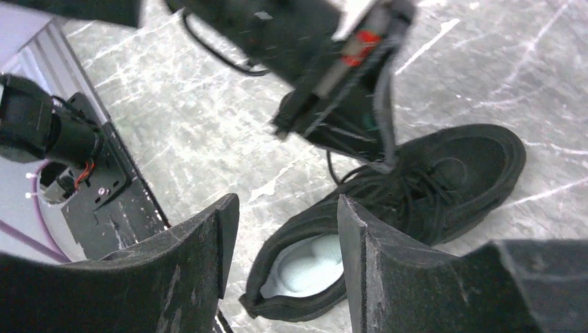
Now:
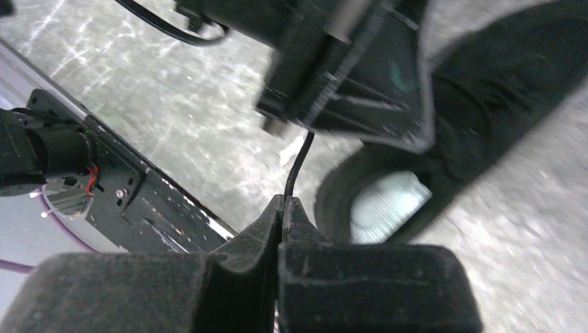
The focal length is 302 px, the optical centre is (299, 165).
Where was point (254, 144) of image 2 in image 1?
[233, 178]
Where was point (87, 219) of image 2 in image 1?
[62, 210]
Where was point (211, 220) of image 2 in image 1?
hidden
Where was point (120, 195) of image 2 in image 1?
[101, 193]
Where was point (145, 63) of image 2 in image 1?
[170, 93]
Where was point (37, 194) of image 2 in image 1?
[33, 176]
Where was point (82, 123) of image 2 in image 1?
[100, 126]
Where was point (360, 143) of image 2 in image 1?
[323, 198]
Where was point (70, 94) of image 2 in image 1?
[102, 102]
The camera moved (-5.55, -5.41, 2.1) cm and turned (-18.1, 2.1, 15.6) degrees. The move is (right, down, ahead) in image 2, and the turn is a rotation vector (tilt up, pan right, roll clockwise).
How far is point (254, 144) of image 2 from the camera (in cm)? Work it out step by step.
Match in image 1: (233, 178)
Lens distortion: small
With the camera's turn undone = (233, 178) rotated by (18.1, -2.1, -15.6) degrees = (212, 101)
Parallax in y = 101 − 144 = -43 px
Pixels from centre = 101 − 165 = -64 px
Depth = (focal length × move down − pixels from centre × move ahead) ÷ parallax = (302 × (-5.41) − (-64) × 2.1) ÷ (-43) = (-1633.82 − (-134.4)) ÷ (-43) = -1499.42 ÷ (-43) = 34.9 cm
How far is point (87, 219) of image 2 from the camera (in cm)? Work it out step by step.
Match in image 1: (62, 210)
Lens distortion: small
With the camera's turn undone = (62, 210) rotated by (18.1, -2.1, -15.6) degrees = (59, 179)
Parallax in y = 179 − 219 = -40 px
Pixels from centre = 179 − 165 = 14 px
Depth = (focal length × move down − pixels from centre × move ahead) ÷ parallax = (302 × (-5.41) − 14 × 2.1) ÷ (-40) = (-1633.82 − 29.4) ÷ (-40) = -1663.22 ÷ (-40) = 41.6 cm
